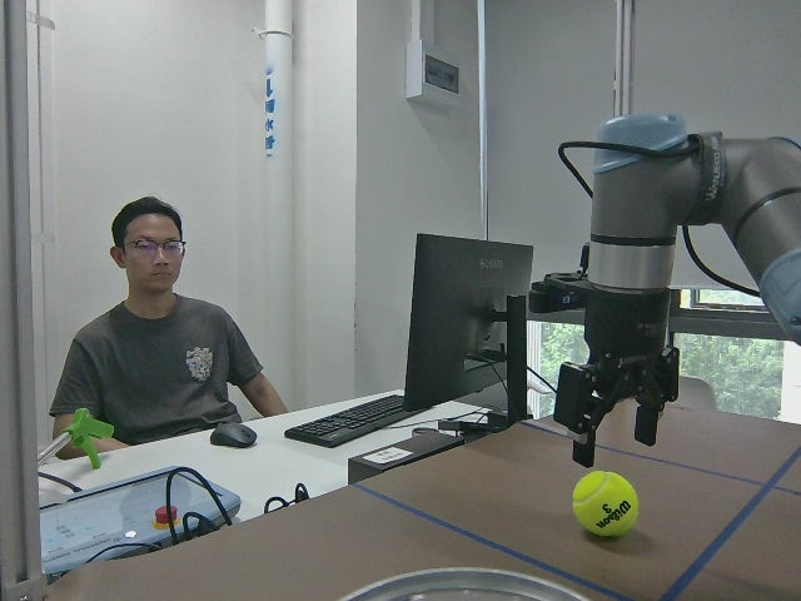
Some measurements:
| the monitor near 471,284 camera range (cm) | 115.4 |
| the ball near 605,497 span across (cm) | 6.7 |
